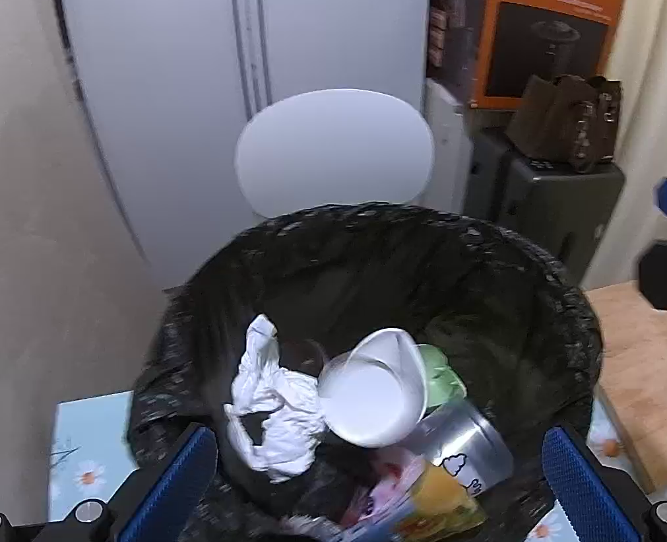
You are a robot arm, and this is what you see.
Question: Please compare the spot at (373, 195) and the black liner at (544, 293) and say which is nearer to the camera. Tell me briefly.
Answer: The black liner at (544, 293), I think.

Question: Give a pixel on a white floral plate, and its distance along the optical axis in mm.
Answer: No white floral plate in view, so I can't say.

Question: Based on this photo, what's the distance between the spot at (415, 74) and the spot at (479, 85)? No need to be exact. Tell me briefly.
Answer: The distance is about 282 millimeters.

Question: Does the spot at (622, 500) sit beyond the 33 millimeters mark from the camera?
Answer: Yep.

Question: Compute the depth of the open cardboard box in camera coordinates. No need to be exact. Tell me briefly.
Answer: This photo doesn't show any open cardboard box.

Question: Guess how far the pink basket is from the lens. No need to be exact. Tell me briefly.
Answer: I can't see the pink basket here.

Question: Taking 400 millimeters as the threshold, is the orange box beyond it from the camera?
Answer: Yep.

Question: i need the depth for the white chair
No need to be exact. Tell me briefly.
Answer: It's 817 millimeters away.

